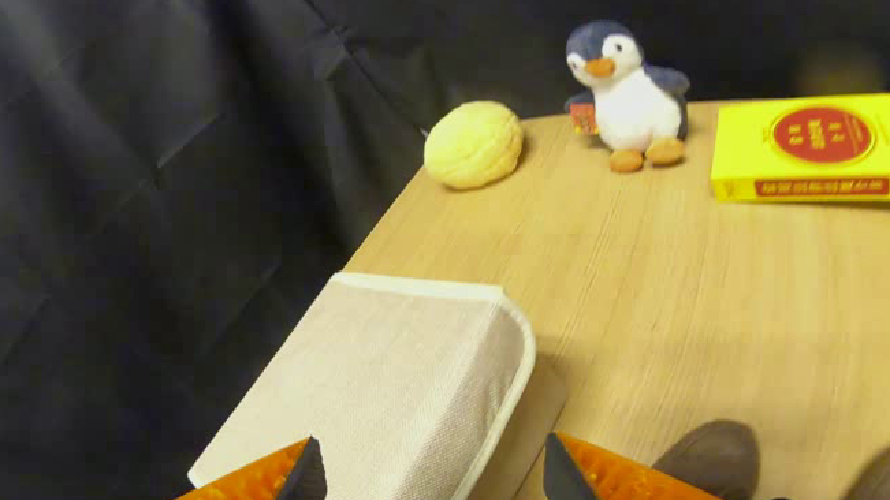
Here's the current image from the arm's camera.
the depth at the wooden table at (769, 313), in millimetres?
322 millimetres

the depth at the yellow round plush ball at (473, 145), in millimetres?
651 millimetres

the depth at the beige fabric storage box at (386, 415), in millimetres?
254 millimetres

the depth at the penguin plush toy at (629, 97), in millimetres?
515 millimetres

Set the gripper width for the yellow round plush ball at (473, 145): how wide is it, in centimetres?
15.3 centimetres

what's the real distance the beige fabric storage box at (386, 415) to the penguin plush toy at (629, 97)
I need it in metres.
0.529 metres

